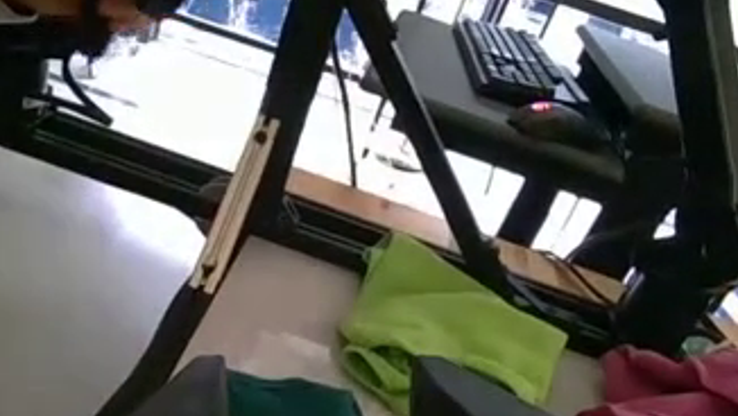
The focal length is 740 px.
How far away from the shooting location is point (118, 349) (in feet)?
5.553

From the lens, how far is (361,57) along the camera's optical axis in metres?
0.657

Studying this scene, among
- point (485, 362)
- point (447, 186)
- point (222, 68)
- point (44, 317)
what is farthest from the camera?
point (222, 68)

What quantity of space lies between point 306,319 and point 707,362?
283 millimetres

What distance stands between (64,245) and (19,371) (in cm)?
57.0

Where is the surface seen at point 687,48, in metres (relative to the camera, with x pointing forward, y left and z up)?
(0.630, -0.246, 0.124)

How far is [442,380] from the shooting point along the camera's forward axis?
95mm

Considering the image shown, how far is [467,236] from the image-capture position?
2.063ft

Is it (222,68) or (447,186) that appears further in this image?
(222,68)

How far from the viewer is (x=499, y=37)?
1408 millimetres

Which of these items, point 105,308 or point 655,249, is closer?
point 655,249

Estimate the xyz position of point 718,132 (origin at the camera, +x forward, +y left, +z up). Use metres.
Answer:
(0.612, -0.264, 0.056)

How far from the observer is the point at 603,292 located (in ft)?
2.489

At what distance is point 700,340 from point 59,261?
169.5cm

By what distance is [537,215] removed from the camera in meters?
1.560

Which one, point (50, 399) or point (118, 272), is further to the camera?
point (118, 272)

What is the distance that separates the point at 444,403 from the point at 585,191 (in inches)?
38.13

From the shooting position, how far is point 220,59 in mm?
3536

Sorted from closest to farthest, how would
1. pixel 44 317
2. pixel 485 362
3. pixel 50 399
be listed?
1. pixel 485 362
2. pixel 50 399
3. pixel 44 317

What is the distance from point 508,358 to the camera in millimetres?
536

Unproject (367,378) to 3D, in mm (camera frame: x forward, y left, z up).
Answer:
(499, 2, -116)

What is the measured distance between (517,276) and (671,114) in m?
0.404

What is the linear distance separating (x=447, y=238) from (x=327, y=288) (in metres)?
0.195
